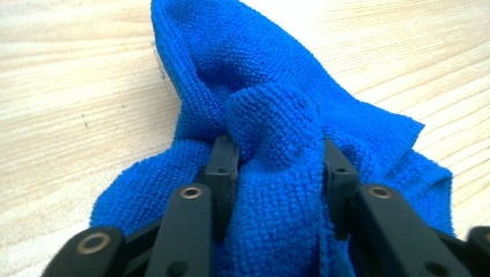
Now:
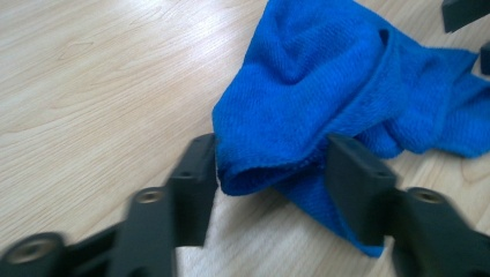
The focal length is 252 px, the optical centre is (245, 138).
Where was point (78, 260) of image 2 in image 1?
on the gripper
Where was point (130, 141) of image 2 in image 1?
[370, 40]
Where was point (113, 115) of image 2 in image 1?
[350, 14]
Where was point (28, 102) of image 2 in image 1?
out of view
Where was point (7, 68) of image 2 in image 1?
out of view
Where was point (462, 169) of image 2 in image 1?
out of view
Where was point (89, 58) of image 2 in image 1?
out of view
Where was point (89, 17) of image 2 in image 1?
out of view
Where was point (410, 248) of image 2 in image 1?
on the gripper
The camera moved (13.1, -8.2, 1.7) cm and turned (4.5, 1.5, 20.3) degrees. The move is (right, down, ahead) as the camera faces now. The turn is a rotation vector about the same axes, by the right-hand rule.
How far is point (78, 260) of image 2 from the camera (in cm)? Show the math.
Match in image 1: it moves with the camera, so can't triangulate
Estimated depth ~ 5.8 cm
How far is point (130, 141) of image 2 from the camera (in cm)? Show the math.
Match in image 1: (370, 40)
Lens distortion: small
With the camera's turn undone = (370, 40) rotated by (-4.5, -1.5, -20.3) degrees = (322, 29)
Shift in x = 322 - 130 = 192 px
Pixels from centre = 322 - 245 = 77 px
Depth = (focal length * move right - pixels from centre * move ahead) / shift = (252 * 13.1 - 77 * 1.7) / 192 = (3301.2 - 130.9) / 192 = 3170.3 / 192 = 16.5 cm
